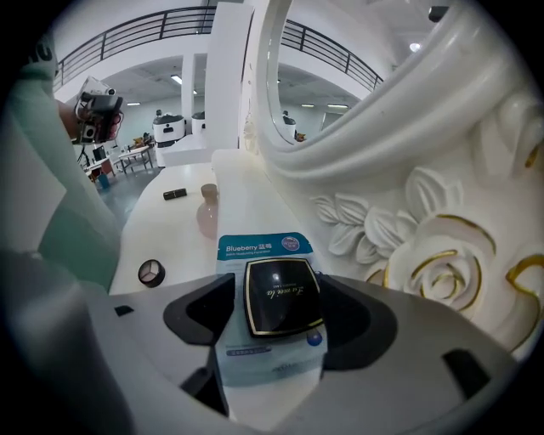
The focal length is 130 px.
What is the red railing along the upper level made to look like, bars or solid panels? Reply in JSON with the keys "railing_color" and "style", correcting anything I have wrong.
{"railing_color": "black, not red", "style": "bars"}

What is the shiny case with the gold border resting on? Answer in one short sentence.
It is resting on a blue packet labelled Blueberry.

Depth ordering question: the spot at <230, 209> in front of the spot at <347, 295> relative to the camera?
No.

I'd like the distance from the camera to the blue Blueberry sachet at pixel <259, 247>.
0.151 m.

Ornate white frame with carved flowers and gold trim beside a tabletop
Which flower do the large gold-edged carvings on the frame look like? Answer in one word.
Rose

